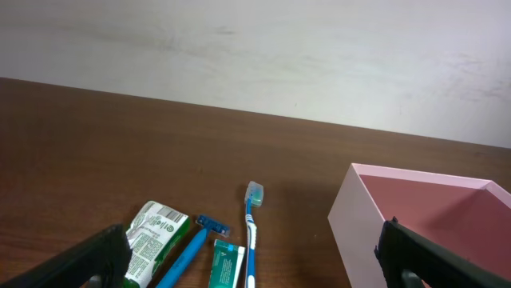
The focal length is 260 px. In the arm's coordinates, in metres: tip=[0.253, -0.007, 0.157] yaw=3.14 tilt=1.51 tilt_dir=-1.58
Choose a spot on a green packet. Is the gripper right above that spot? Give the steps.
Green packet: at (160, 224)
Spot straight below the gripper: below the picture
Offset right in the picture ≈ -0.074 m
Offset up in the picture ≈ 0.121 m
Picture right, in the arm's axes = (cos(yaw), sin(yaw)) = (cos(3.14), sin(3.14)) = (-1.000, 0.002)
Picture up, in the arm's axes = (-sin(yaw), cos(yaw)) = (-0.002, -1.000)
Move = offset right × picture right + offset up × picture up = -0.074 × (-1.000, 0.002) + 0.121 × (-0.002, -1.000) = (0.074, -0.121) m
Target = tip + move = (0.253, -0.007) + (0.074, -0.121) = (0.327, -0.128) m
Distance to move = √(0.074² + (-0.121)²) = 0.142 m
Lined up (within 0.02 m)? 0.142 ≥ 0.02, so no
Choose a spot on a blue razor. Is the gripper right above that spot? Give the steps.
Blue razor: at (211, 225)
Spot straight below the gripper: below the picture
Offset right in the picture ≈ -0.025 m
Offset up in the picture ≈ 0.148 m
Picture right, in the arm's axes = (cos(yaw), sin(yaw)) = (cos(3.14), sin(3.14)) = (-1.000, 0.002)
Picture up, in the arm's axes = (-sin(yaw), cos(yaw)) = (-0.002, -1.000)
Move = offset right × picture right + offset up × picture up = -0.025 × (-1.000, 0.002) + 0.148 × (-0.002, -1.000) = (0.025, -0.148) m
Target = tip + move = (0.253, -0.007) + (0.025, -0.148) = (0.278, -0.155) m
Distance to move = √(0.025² + (-0.148)²) = 0.150 m
Lined up (within 0.02 m)? 0.150 ≥ 0.02, so no
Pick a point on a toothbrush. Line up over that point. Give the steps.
Toothbrush: at (254, 194)
Spot straight below the gripper: below the picture
Offset right in the picture ≈ 0.024 m
Offset up in the picture ≈ 0.207 m
Picture right, in the arm's axes = (cos(yaw), sin(yaw)) = (cos(3.14), sin(3.14)) = (-1.000, 0.002)
Picture up, in the arm's axes = (-sin(yaw), cos(yaw)) = (-0.002, -1.000)
Move = offset right × picture right + offset up × picture up = 0.024 × (-1.000, 0.002) + 0.207 × (-0.002, -1.000) = (-0.024, -0.207) m
Target = tip + move = (0.253, -0.007) + (-0.024, -0.207) = (0.229, -0.214) m
Distance to move = √((-0.024)² + (-0.207)²) = 0.208 m
Lined up before moving (within 0.02 m)? 0.208 ≥ 0.02, so no
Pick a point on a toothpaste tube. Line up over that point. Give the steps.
Toothpaste tube: at (227, 258)
Spot straight below the gripper: below the picture
Offset right in the picture ≈ -0.002 m
Offset up in the picture ≈ 0.106 m
Picture right, in the arm's axes = (cos(yaw), sin(yaw)) = (cos(3.14), sin(3.14)) = (-1.000, 0.002)
Picture up, in the arm's axes = (-sin(yaw), cos(yaw)) = (-0.002, -1.000)
Move = offset right × picture right + offset up × picture up = -0.002 × (-1.000, 0.002) + 0.106 × (-0.002, -1.000) = (0.002, -0.106) m
Target = tip + move = (0.253, -0.007) + (0.002, -0.106) = (0.255, -0.113) m
Distance to move = √(0.002² + (-0.106)²) = 0.106 m
Lined up before moving (within 0.02 m)? 0.106 ≥ 0.02, so no
